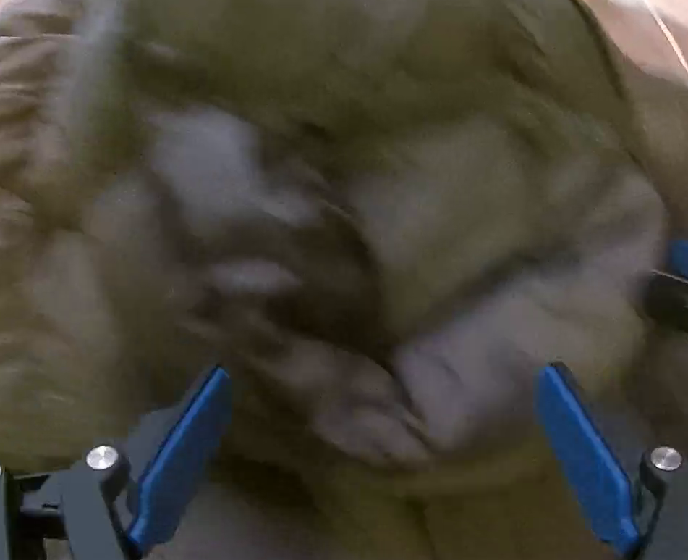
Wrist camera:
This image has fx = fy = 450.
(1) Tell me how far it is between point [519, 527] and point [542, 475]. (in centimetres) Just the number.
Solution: 3.4
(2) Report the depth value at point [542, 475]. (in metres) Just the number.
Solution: 0.228
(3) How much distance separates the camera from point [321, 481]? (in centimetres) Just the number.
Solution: 20.8
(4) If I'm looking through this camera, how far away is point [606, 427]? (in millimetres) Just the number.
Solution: 80
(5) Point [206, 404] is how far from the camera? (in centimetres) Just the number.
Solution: 9.9
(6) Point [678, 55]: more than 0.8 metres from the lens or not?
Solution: no
